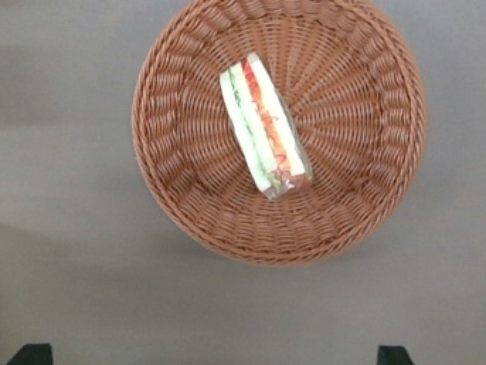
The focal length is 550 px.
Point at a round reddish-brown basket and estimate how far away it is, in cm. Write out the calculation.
Location: (343, 67)
Opposite edges: (149, 53), (409, 184)
Apparent size = √((409 − 149)² + (184 − 53)²) = 291 px
Real size ≈ 29.0 cm
Distance = focal length × real size / apparent size = 550 × 29.0 / 291 = 54.8 cm
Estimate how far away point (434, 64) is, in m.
0.584
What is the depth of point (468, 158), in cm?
60.5
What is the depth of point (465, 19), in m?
0.573
